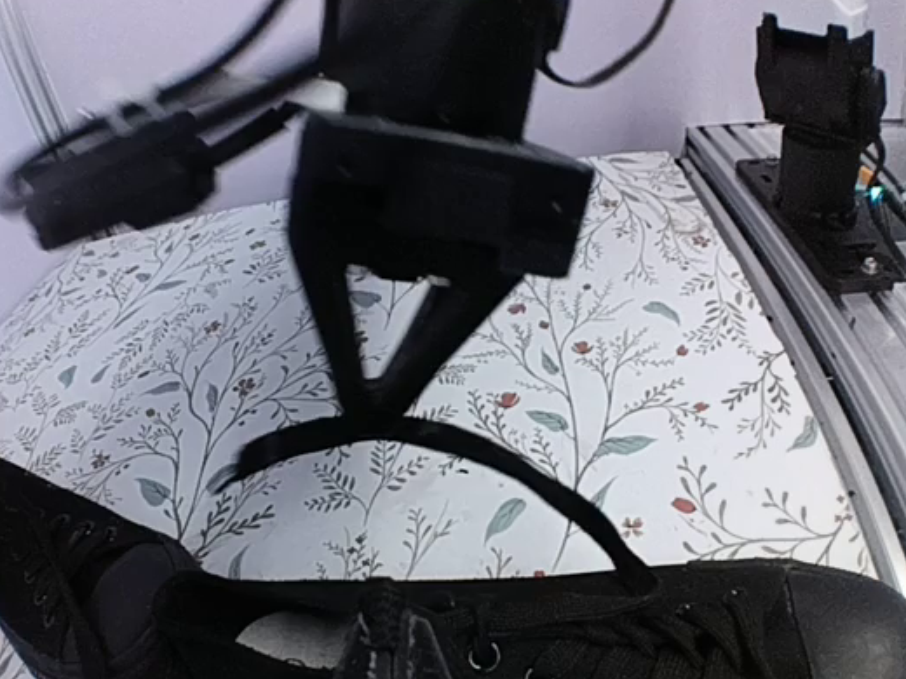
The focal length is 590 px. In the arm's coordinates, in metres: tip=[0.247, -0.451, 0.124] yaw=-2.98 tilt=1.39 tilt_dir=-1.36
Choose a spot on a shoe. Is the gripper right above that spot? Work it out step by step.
Shoe: at (68, 577)
Where the gripper would land: below the picture
Gap right in the picture: about -0.155 m
Gap up in the picture: about 0.066 m
Picture right, in the arm's axes = (cos(yaw), sin(yaw)) = (cos(-2.98), sin(-2.98)) = (-0.987, -0.161)
Picture up, in the arm's axes = (-sin(yaw), cos(yaw)) = (0.161, -0.987)
Move = gap right * picture right + gap up * picture up = -0.155 * (-0.987, -0.161) + 0.066 * (0.161, -0.987) = (0.164, -0.040) m
Target = tip + move = (0.247, -0.451) + (0.164, -0.040) = (0.411, -0.491) m
Distance to move = sqrt(0.164^2 + (-0.040)^2) = 0.169 m
Lined up (within 0.02 m)? 0.169 >= 0.02, so no
